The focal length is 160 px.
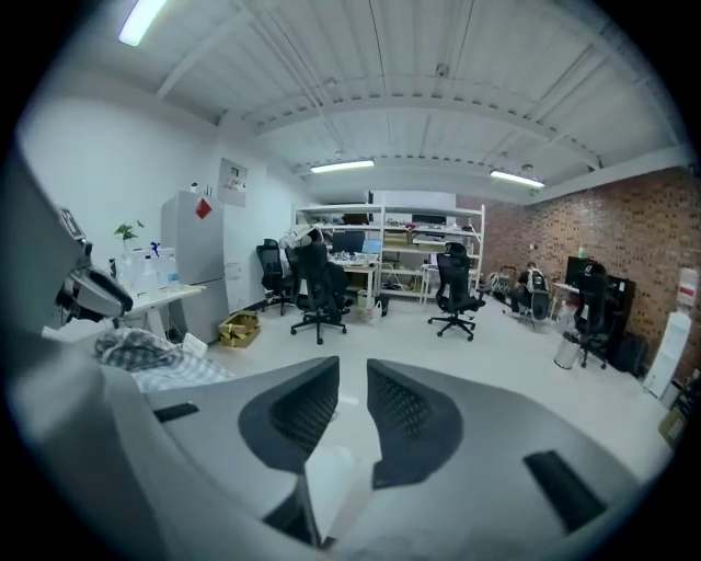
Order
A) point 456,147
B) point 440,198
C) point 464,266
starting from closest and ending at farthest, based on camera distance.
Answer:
point 464,266 → point 456,147 → point 440,198

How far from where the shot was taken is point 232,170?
1.617 m

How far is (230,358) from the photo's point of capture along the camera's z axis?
124.0 cm

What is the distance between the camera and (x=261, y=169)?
6.837 ft

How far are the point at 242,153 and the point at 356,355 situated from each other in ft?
9.646

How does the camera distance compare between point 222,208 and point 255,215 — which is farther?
point 255,215

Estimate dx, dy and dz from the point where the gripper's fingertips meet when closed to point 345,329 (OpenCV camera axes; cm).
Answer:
(-8.9, 53.1, 179.6)

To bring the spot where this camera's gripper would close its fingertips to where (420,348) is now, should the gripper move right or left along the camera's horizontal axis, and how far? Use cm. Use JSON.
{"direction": "right", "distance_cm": 70.8}

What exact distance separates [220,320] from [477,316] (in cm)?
362.1

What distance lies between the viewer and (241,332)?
1389 millimetres

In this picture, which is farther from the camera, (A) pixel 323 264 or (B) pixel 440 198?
(B) pixel 440 198

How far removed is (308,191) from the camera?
12.581 feet

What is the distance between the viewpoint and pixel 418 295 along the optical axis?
2.912m

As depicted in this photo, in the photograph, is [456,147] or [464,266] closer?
[464,266]

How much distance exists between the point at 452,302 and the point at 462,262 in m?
0.472

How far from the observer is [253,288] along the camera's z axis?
2.288m

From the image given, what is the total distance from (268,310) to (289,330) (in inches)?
30.11

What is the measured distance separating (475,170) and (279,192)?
3.896m

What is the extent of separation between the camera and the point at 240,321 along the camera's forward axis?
168.3cm

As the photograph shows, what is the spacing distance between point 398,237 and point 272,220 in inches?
92.07

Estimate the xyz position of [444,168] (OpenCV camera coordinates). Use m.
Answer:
(1.748, -2.167, 2.576)

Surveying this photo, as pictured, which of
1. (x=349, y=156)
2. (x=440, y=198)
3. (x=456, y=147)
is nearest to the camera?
(x=456, y=147)

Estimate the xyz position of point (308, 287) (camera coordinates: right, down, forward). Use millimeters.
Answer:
(-458, 76, 1621)

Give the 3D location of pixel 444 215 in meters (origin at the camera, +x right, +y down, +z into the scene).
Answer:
(1.845, -1.325, 2.979)

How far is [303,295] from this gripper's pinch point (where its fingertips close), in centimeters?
169.5

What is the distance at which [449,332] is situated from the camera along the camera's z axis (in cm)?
189.2

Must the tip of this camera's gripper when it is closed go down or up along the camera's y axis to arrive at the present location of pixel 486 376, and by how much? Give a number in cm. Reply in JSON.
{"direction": "down", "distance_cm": 80.2}
